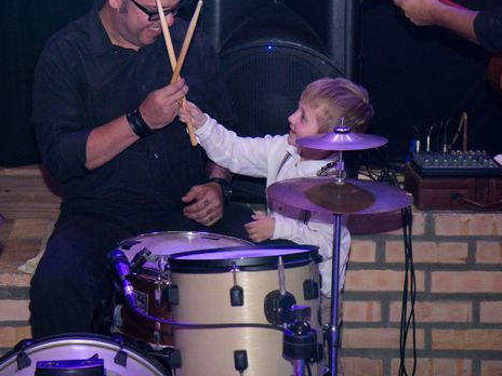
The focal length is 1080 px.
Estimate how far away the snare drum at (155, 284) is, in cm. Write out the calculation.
Edge pixels: (119, 244), (247, 244)
True size ~ 31.2 cm
Size in the image = 247 - 119 = 128 px
Distance = focal length * true size / size in the image = 1080 * 31.2 / 128 = 263.2 cm
